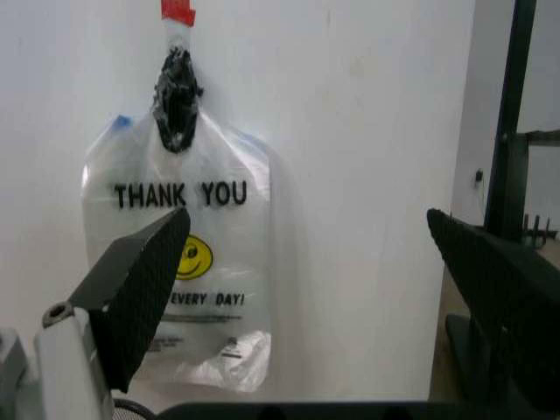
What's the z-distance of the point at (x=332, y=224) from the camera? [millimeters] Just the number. 533
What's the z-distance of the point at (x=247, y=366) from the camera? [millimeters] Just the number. 479
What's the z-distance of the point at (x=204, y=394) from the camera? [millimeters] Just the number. 538
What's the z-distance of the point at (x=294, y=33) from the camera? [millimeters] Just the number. 490
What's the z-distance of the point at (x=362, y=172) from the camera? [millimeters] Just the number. 521
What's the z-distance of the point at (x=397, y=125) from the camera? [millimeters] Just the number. 509
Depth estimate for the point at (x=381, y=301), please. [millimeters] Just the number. 552
